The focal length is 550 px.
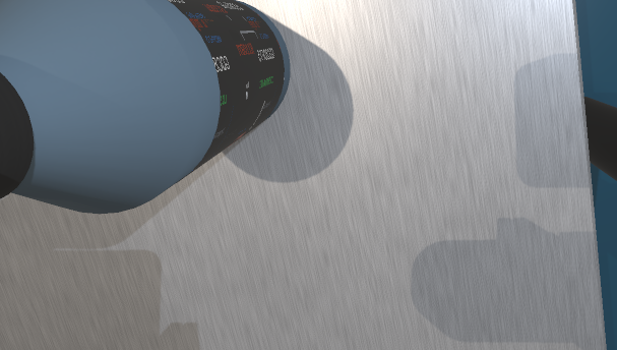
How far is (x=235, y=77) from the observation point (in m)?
0.179

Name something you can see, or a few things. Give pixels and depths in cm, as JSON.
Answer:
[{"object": "bottle", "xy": [90, 95], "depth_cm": 12.2}]

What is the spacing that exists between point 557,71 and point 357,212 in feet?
0.384

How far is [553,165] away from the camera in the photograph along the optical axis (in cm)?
26.0

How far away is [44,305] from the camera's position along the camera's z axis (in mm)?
325

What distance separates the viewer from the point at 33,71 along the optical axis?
115 mm

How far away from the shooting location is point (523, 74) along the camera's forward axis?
0.252 meters

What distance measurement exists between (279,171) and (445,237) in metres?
0.092

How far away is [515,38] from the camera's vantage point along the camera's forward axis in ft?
0.816

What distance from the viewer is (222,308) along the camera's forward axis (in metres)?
0.309

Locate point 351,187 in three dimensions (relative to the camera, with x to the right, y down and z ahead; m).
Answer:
(0.022, 0.007, 0.279)

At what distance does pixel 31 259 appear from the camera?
31.9 centimetres

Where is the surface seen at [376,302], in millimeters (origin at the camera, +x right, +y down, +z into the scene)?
(37, 69, 293)
